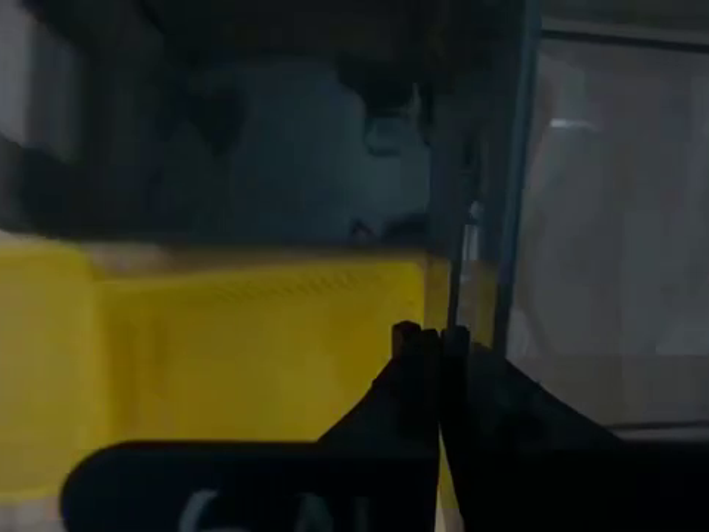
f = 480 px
Estimate depth: point (120, 353).
Roughly 27.2 centimeters

Please compare point (622, 407) and point (265, 145) and say which is nearer to the camera.
Point (622, 407)

Please report the distance between the lens and point (170, 382).
Roughly 27.4 centimeters

